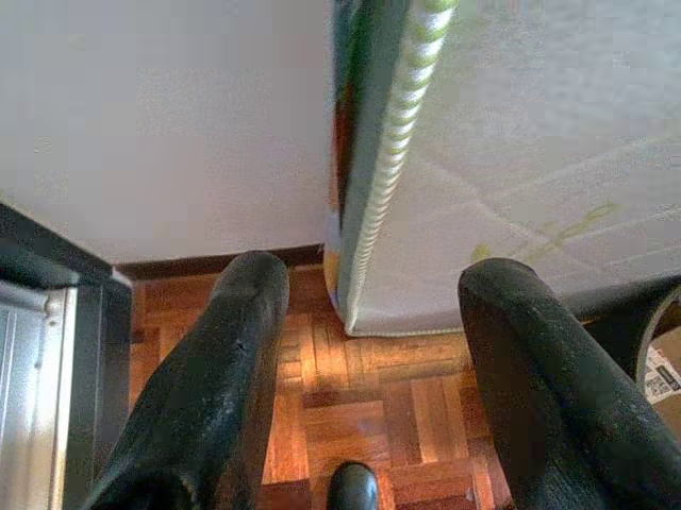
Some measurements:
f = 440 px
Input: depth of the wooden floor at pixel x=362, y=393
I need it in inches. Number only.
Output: 26.9
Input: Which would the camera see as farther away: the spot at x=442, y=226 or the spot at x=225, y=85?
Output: spot at x=225, y=85
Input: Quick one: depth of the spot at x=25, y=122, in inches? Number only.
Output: 12.3
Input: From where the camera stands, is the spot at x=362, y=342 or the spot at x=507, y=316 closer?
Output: spot at x=507, y=316
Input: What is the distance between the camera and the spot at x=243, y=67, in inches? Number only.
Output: 10.7
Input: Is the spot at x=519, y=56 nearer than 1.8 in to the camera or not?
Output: Nope
